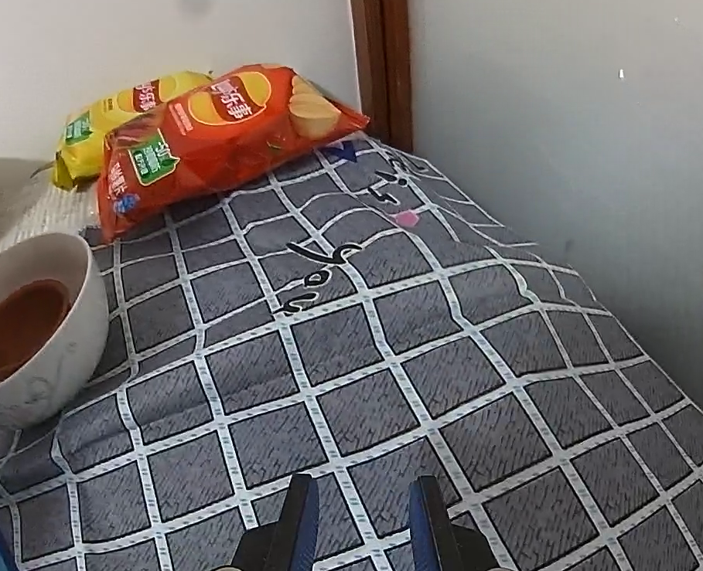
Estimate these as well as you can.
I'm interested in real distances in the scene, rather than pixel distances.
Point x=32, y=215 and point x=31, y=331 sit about 21.6 centimeters from each other.
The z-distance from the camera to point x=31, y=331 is 23.8 centimeters.
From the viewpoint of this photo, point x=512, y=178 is 43.3 centimeters away.
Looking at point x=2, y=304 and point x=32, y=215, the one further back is point x=32, y=215.
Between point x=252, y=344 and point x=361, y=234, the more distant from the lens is point x=361, y=234.
